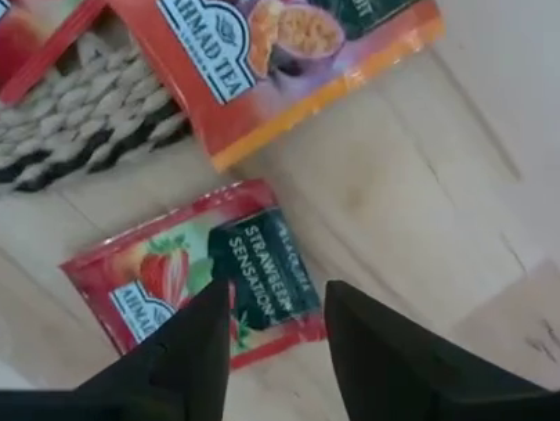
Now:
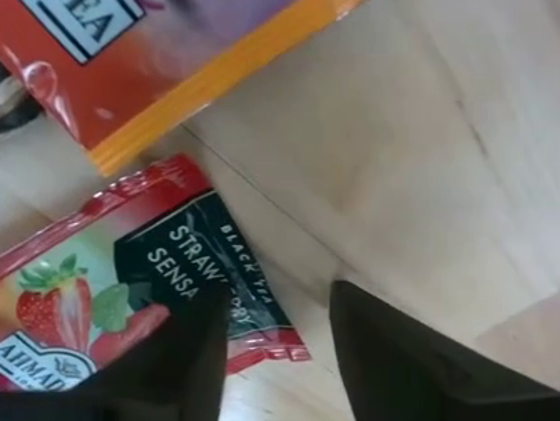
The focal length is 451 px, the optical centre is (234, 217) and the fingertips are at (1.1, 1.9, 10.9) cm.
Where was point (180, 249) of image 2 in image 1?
[250, 243]
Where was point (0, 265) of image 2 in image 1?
[139, 232]
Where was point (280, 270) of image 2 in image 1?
[316, 264]
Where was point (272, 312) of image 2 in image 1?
[309, 297]
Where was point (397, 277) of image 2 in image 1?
[391, 270]
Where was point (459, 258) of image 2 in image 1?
[431, 255]
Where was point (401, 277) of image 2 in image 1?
[394, 270]
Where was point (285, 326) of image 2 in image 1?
[315, 310]
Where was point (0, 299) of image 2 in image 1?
[133, 256]
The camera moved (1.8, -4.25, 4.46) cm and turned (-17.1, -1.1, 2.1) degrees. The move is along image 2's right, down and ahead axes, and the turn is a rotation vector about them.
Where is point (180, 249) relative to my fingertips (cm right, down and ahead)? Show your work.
Match in image 1: (250, 243)
Lens distortion: small
Corrected for the turn = (250, 243) rotated by (17.1, 1.1, -2.1) degrees = (258, 105)
Disparity in y = 105 - 249 = -144 px
Pixels from centre = 105 - 217 = -112 px
Depth = (focal length * move down - pixels from centre * move ahead) / disparity = (451 * (-4.25) - (-112) * 4.46) / (-144) = (-1916.75 - (-499.52)) / (-144) = -1417.23 / (-144) = 9.8 cm
Right of the camera = (x - centre x) * depth / focal length = (180 - 234) * 9.8 / 451 = -1.2 cm
Down from the camera = (y - centre y) * depth / focal length = (249 - 217) * 9.8 / 451 = 0.7 cm
From the fingertips = (right, down, depth) - fingertips = (-1.2, 0.7, 9.8) - (1.1, 1.9, 10.9) = (-2.3, -1.2, -1.1) cm
Is that point where the fingertips would close? maybe
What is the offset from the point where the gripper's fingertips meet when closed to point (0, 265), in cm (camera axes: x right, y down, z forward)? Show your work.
Match in image 1: (139, 232)
Lens distortion: small
Corrected for the turn = (139, 232) rotated by (17.1, 1.1, -2.1) degrees = (143, 98)
Disparity in y = 98 - 265 = -167 px
Pixels from centre = 98 - 217 = -119 px
Depth = (focal length * move down - pixels from centre * move ahead) / disparity = (451 * (-4.25) - (-119) * 4.46) / (-167) = (-1916.75 - (-530.74)) / (-167) = -1386.01 / (-167) = 8.3 cm
Right of the camera = (x - centre x) * depth / focal length = (0 - 234) * 8.3 / 451 = -4.3 cm
Down from the camera = (y - centre y) * depth / focal length = (265 - 217) * 8.3 / 451 = 0.9 cm
From the fingertips = (right, down, depth) - fingertips = (-4.3, 0.9, 8.3) - (1.1, 1.9, 10.9) = (-5.4, -1.0, -2.6) cm
Is that point where the fingertips would close? no
